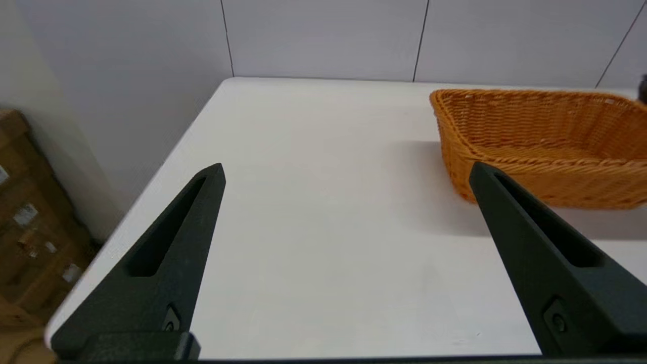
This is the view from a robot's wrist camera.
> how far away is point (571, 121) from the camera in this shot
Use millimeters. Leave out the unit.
482
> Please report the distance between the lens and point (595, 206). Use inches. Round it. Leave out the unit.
16
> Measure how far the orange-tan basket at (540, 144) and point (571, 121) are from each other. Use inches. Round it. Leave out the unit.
2
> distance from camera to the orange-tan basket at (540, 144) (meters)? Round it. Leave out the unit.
0.50
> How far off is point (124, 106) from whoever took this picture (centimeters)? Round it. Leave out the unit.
77
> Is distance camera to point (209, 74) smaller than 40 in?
Yes.
